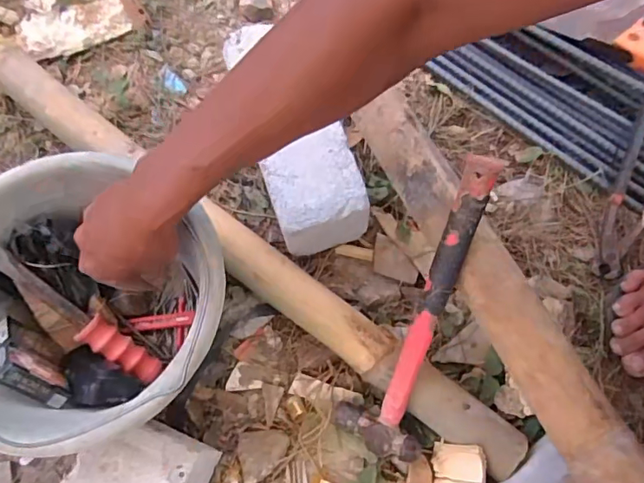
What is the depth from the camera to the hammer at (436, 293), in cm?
49.0
